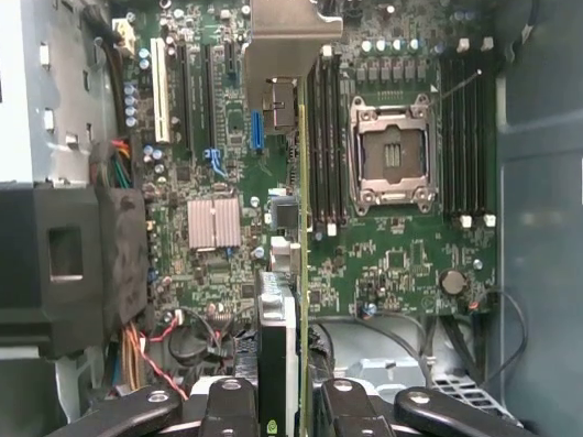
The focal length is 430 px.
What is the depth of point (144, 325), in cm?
36.4
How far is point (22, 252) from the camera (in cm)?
23.7
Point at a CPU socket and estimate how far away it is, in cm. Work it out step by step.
Position in the image: (393, 145)
Endpoints: (391, 107), (394, 203)
Size in pixels = sqrt((394 - 391)**2 + (203 - 107)**2) = 96 px
Physical size ~ 8.3 cm
Depth = focal length * physical size / size in pixels = 430 * 8.3 / 96 = 37.2 cm
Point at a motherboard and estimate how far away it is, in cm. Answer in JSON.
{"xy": [399, 93], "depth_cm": 37.3}
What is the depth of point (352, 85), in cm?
37.3
